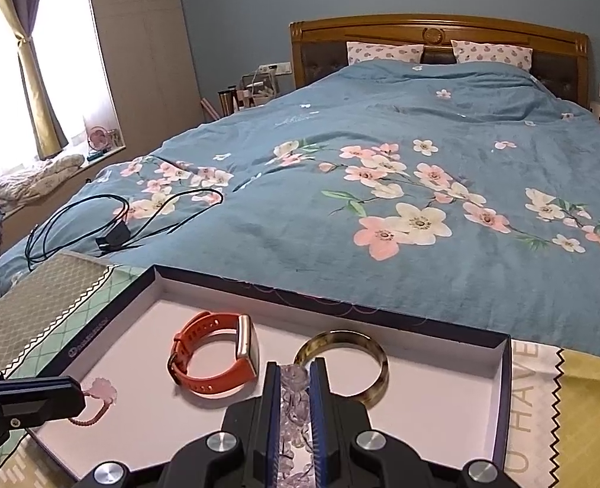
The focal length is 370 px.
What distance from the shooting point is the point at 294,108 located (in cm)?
139.4

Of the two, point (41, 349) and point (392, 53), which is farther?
point (392, 53)

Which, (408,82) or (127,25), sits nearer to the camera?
(408,82)

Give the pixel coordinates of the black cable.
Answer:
(98,224)

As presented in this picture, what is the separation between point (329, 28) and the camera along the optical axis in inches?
78.21

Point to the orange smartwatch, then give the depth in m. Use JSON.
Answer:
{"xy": [216, 360], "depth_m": 0.249}

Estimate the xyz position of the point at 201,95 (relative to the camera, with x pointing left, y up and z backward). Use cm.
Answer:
(80.5, 125.2, -278.4)

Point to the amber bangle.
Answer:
(344,362)

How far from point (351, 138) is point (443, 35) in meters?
1.461

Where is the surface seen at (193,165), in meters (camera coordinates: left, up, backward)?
(0.313, 0.236, -1.029)

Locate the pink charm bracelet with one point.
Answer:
[100,392]

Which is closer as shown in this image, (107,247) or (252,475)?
(252,475)

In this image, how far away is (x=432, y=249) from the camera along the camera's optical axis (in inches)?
17.79

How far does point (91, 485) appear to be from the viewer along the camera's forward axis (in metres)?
0.054

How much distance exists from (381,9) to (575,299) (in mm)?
2110

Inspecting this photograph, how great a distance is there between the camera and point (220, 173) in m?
0.921

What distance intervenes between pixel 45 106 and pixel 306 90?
176.2cm

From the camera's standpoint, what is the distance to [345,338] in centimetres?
24.8

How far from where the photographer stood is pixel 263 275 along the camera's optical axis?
0.472m

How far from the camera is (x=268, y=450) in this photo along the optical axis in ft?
0.249

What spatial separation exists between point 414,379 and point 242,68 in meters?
2.720

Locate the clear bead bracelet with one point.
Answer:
[293,430]
